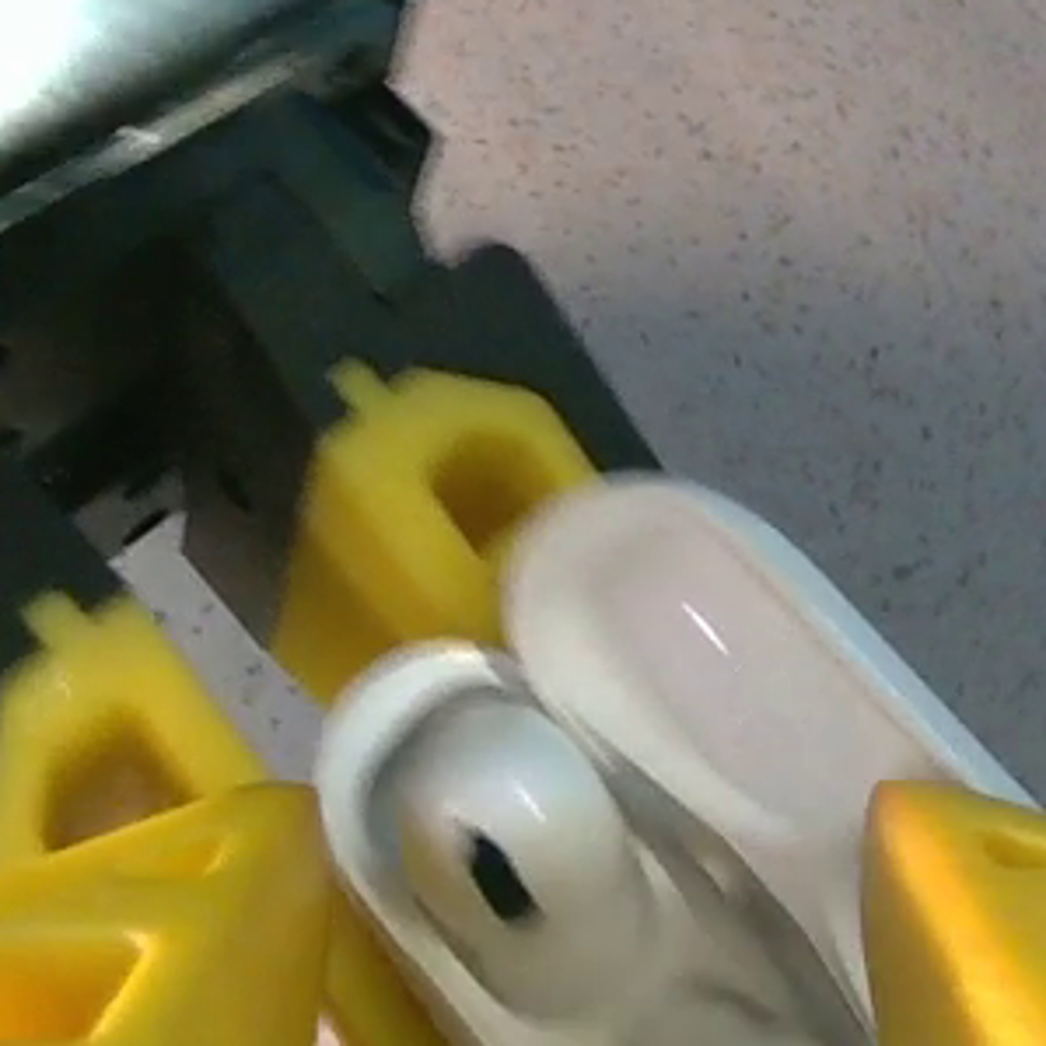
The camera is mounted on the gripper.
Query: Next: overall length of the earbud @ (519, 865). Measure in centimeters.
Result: 2.2 cm
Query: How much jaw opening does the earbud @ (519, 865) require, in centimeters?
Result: 1.5 cm
